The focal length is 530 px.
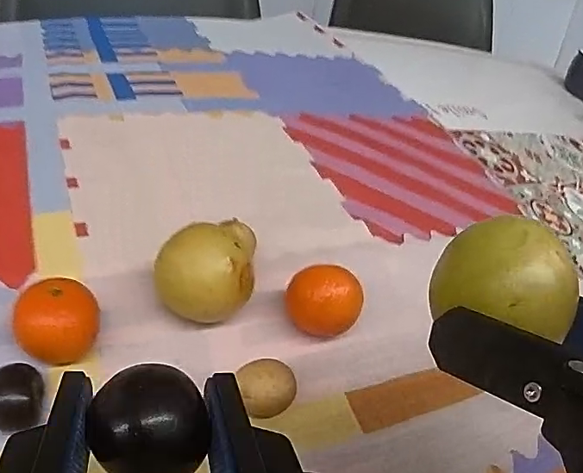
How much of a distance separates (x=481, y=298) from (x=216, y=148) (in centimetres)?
28.8

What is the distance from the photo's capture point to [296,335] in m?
0.279

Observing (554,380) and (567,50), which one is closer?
(554,380)

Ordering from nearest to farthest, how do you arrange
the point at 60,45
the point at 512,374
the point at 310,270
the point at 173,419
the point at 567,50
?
the point at 173,419, the point at 512,374, the point at 310,270, the point at 60,45, the point at 567,50

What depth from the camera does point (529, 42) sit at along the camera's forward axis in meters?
1.696

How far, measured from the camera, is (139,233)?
1.005 feet

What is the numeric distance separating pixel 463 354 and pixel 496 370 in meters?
0.013

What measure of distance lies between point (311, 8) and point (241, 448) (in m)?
1.336

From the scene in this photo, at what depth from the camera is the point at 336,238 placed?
13.92 inches

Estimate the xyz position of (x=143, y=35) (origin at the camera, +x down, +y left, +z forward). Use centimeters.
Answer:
(-23.3, 16.0, 56.2)

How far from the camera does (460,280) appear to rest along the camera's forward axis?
0.514ft

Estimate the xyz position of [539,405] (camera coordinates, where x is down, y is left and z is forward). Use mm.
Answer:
(41, -67, 122)

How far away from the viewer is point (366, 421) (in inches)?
9.82

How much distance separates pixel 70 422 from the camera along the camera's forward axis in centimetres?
8.7

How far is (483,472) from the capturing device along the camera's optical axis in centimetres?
24.4

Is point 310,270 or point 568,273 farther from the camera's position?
point 310,270

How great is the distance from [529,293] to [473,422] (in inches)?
5.87

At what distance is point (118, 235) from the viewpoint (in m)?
0.300

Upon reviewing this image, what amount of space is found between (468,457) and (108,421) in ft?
0.704

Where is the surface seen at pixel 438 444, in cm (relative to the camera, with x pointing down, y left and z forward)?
(10.2, -8.0, 25.0)

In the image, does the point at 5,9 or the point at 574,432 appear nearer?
the point at 574,432

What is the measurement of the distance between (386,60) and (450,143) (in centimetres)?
21.7

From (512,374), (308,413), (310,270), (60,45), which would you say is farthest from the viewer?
(60,45)
